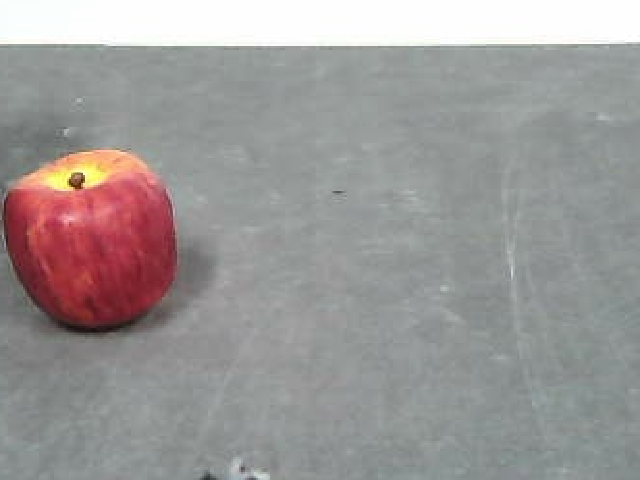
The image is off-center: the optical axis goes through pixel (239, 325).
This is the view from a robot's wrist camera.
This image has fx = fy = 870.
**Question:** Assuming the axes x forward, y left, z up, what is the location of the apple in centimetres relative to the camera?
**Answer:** (34.3, 5.9, 4.0)

